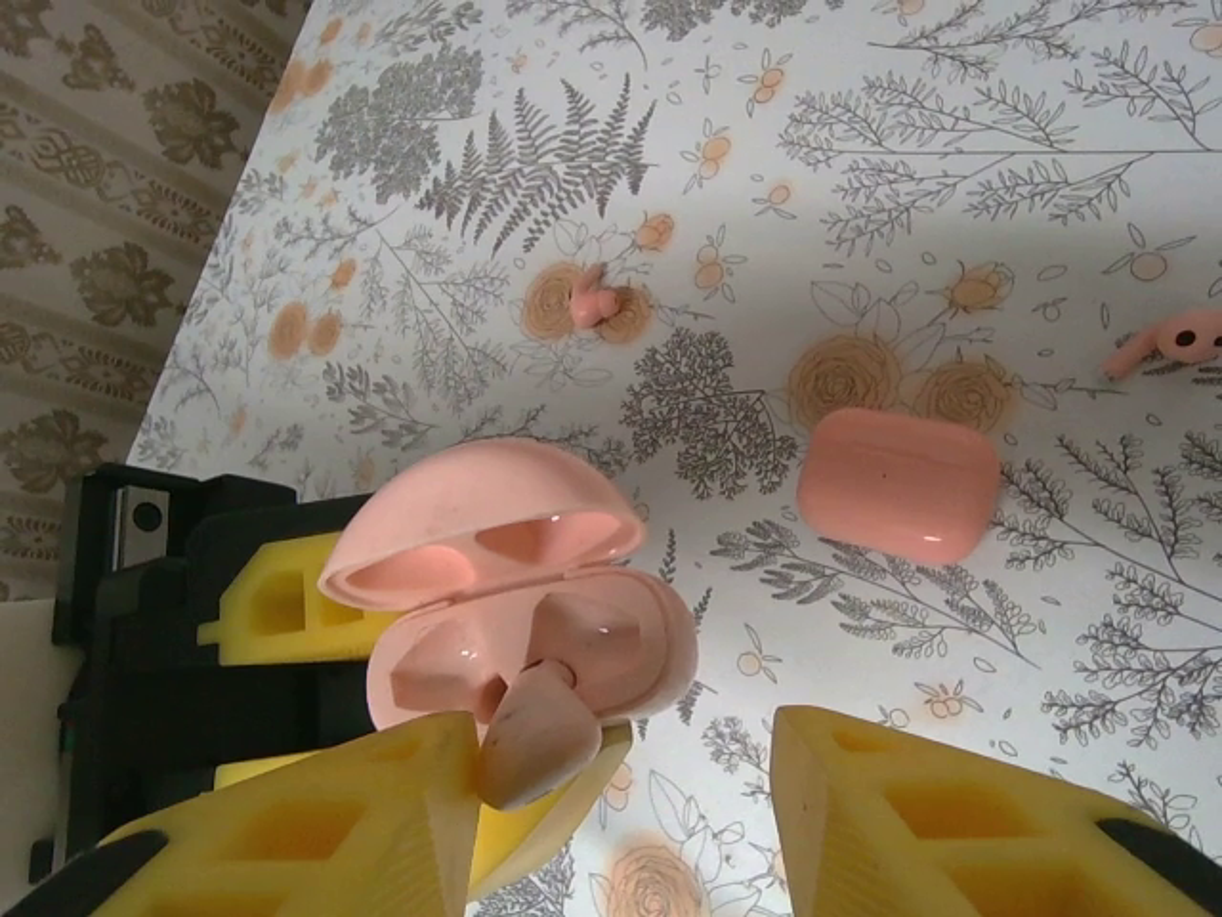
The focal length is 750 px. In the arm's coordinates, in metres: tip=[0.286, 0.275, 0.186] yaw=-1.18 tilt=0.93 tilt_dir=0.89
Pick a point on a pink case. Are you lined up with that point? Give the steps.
Pink case: at (489, 543)
Going straight down, the gripper lands at: (626, 742)
Gap right in the picture ≈ -0.017 m
Gap up in the picture ≈ 0.027 m
Picture right, in the arm's axes = (cos(yaw), sin(yaw)) = (cos(-1.18), sin(-1.18)) = (0.381, -0.925)
Picture up, in the arm's axes = (-sin(yaw), cos(yaw)) = (0.925, 0.381)
Move = gap right × picture right + gap up × picture up = -0.017 × (0.381, -0.925) + 0.027 × (0.925, 0.381) = (0.018, 0.026) m
New position = tip + move = (0.286, 0.275) + (0.018, 0.026) = (0.304, 0.301) m
Length of the move = √(0.018² + 0.026²) = 0.032 m
Lined up (within 0.02 m)? 0.032 ≥ 0.02, so no
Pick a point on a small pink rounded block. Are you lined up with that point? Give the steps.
Small pink rounded block: at (902, 486)
Going straight down, the gripper lands at: (626, 742)
Gap right in the picture ≈ 0.009 m
Gap up in the picture ≈ 0.070 m
Picture right, in the arm's axes = (cos(yaw), sin(yaw)) = (cos(-1.18), sin(-1.18)) = (0.381, -0.925)
Picture up, in the arm's axes = (-sin(yaw), cos(yaw)) = (0.925, 0.381)
Move = gap right × picture right + gap up × picture up = 0.009 × (0.381, -0.925) + 0.070 × (0.925, 0.381) = (0.068, 0.018) m
New position = tip + move = (0.286, 0.275) + (0.068, 0.018) = (0.354, 0.293) m
Length of the move = √(0.068² + 0.018²) = 0.070 m
Lined up (within 0.02 m)? 0.070 ≥ 0.02, so no
